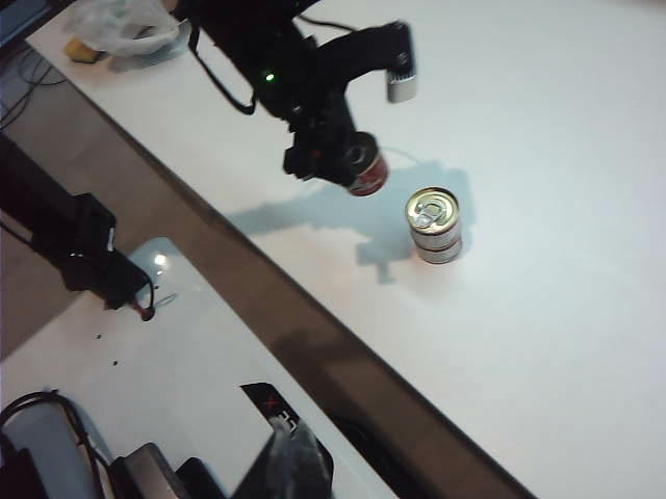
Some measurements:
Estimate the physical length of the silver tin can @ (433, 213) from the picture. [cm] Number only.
8.4
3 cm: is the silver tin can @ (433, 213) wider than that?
Yes.
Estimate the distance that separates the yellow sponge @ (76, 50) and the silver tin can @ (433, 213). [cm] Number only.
83.4
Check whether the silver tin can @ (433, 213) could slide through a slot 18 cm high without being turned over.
Yes.
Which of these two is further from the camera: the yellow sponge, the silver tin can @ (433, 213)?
yellow sponge
